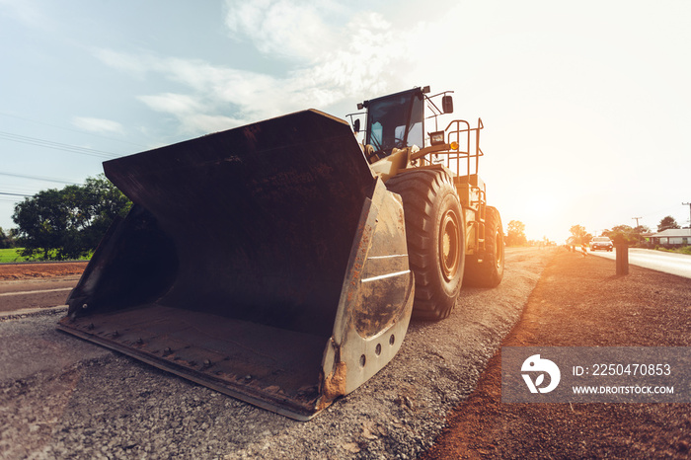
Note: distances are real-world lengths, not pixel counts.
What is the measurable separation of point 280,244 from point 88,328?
1675 mm

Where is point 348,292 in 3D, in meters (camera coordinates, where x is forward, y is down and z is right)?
(1.59, 0.32, 0.02)

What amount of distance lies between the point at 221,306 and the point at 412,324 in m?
1.78

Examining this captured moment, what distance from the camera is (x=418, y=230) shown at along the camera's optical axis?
103 inches

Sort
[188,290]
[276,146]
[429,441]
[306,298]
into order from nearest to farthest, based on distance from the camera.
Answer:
[429,441] → [276,146] → [306,298] → [188,290]

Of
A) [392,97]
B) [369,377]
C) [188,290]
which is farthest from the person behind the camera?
[392,97]

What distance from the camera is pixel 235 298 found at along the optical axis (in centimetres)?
290

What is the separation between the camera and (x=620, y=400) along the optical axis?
1.81 meters

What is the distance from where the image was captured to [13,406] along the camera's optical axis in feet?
4.88

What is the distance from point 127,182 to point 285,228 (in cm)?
171

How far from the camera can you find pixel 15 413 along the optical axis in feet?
4.70

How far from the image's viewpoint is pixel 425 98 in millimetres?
4562

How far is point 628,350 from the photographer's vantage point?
2.56 meters

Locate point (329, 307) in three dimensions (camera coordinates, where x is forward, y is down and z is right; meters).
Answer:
(2.44, 0.60, -0.13)

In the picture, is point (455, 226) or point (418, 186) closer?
point (418, 186)

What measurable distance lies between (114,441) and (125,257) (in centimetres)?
230

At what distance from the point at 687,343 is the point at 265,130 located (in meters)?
3.95

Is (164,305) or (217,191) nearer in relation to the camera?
(217,191)

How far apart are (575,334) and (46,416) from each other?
13.1 feet

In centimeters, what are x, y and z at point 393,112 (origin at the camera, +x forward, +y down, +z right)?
(469, -176, 71)

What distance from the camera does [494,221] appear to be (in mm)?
5551

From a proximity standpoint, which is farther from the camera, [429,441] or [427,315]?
[427,315]

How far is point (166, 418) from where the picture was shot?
1449mm
